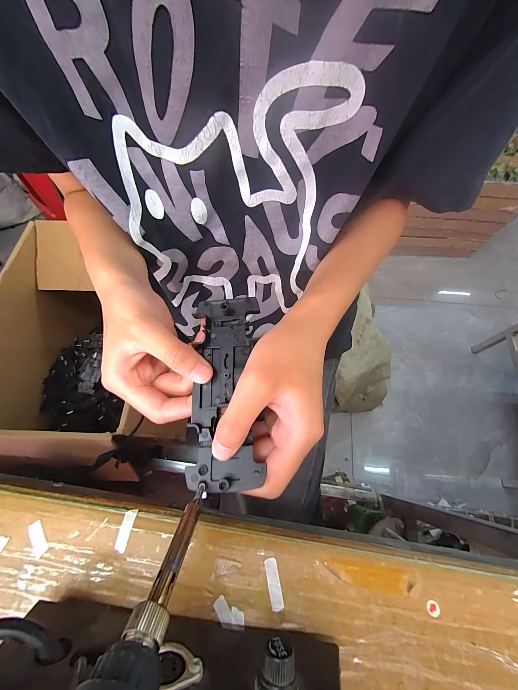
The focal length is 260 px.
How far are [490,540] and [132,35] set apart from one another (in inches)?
23.40

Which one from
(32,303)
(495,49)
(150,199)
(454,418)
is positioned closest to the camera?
(495,49)

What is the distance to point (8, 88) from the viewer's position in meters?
0.159

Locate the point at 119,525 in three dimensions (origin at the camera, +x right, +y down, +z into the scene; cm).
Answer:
(-7.6, 9.8, 14.0)

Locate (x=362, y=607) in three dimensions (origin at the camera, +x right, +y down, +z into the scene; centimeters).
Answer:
(5.0, 12.7, 12.4)

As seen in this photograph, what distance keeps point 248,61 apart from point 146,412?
0.220m

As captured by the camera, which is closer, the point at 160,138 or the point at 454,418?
the point at 160,138

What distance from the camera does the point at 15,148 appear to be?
21.9 centimetres

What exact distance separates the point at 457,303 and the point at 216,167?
1264 millimetres

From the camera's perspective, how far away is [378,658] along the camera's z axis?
0.117 meters

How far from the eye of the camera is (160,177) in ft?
0.705

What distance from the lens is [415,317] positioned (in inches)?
43.77

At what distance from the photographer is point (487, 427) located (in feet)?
2.997

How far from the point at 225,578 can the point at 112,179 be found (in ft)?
0.930

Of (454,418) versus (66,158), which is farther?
(454,418)

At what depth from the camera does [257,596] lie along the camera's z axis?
4.97 inches

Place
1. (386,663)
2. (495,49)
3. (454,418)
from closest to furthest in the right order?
1. (386,663)
2. (495,49)
3. (454,418)

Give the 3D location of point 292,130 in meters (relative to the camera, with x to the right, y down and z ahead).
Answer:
(0.023, -0.146, 0.175)

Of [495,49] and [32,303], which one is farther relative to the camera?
[32,303]

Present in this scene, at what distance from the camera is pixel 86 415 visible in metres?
0.798

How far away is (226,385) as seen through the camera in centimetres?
17.2

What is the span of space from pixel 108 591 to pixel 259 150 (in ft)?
0.929

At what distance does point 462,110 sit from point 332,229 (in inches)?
3.96
